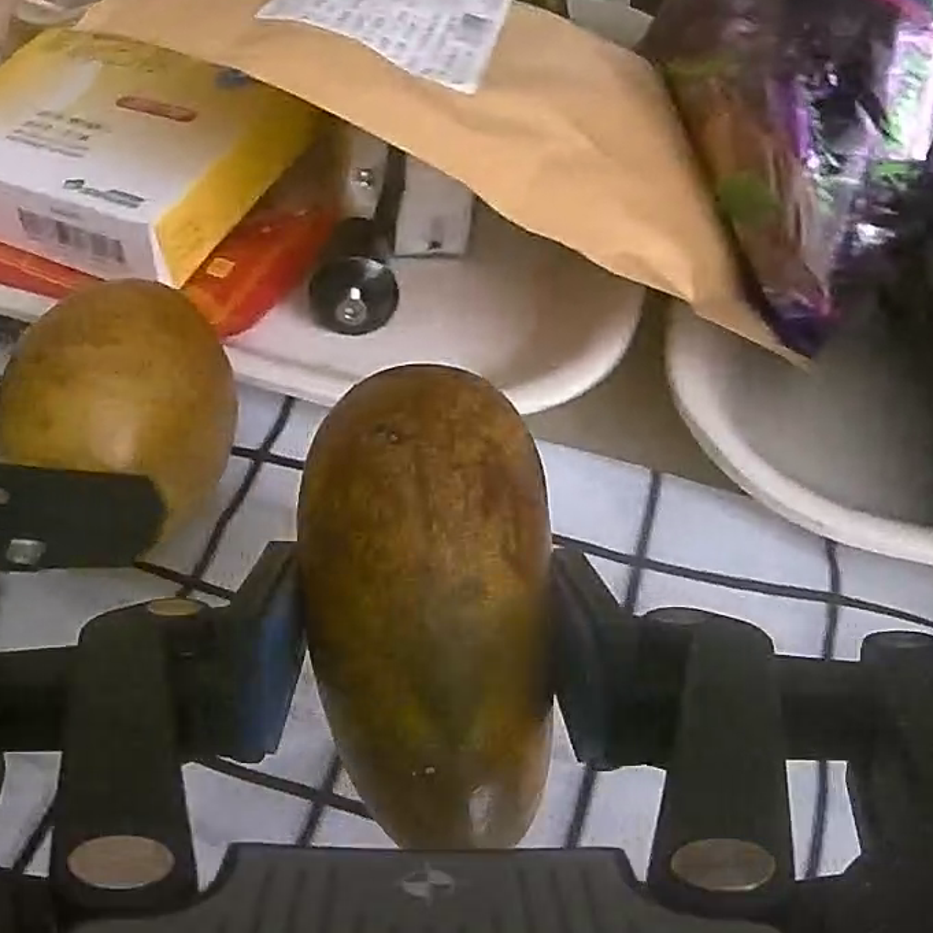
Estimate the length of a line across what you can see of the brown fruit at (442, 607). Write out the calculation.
True span ≈ 2.9 cm
Edge pixels: (304, 610), (549, 606)
Apparent span = √((549 - 304)² + (610 - 606)²) = 245 px
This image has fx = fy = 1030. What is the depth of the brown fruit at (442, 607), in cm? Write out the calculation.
Depth = focal length · true span / apparent span = 1030 · 2.9 / 245 = 12.2 cm
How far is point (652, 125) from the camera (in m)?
0.283
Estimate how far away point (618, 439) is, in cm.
25.4
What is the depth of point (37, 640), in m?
0.199
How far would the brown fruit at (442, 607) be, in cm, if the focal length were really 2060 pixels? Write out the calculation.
Depth = focal length · true span / apparent span = 2060 · 2.9 / 245 = 24.4 cm
